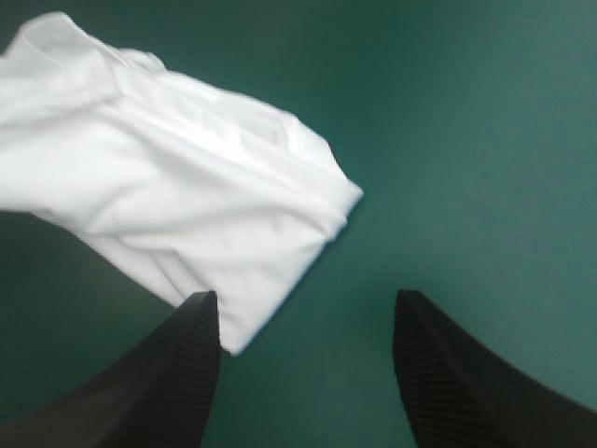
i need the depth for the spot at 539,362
I'd estimate 268 millimeters.
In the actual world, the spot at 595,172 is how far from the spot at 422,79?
That's roughly 118 millimeters.
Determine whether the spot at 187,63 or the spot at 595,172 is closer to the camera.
That's the spot at 595,172.
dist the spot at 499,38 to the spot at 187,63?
Roughly 218 millimeters in a straight line.
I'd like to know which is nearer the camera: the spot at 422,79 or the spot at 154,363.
The spot at 154,363 is closer to the camera.
